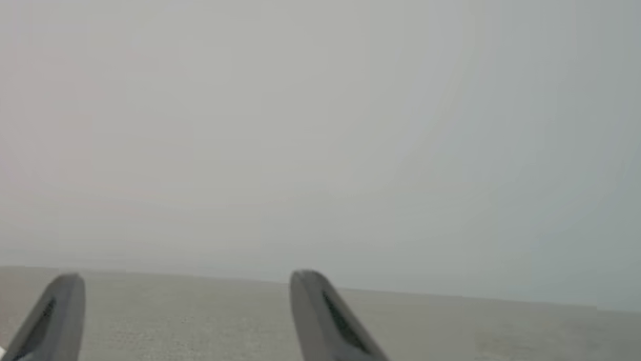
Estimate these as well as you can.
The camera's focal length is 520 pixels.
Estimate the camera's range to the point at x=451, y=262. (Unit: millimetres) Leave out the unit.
726
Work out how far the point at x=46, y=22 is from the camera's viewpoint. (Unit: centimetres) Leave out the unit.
53.4
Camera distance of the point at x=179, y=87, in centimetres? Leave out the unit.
58.7
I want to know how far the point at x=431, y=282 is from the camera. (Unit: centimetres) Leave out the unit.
72.9
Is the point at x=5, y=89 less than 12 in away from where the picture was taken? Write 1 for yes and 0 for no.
0
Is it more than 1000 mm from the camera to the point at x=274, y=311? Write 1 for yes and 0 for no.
0
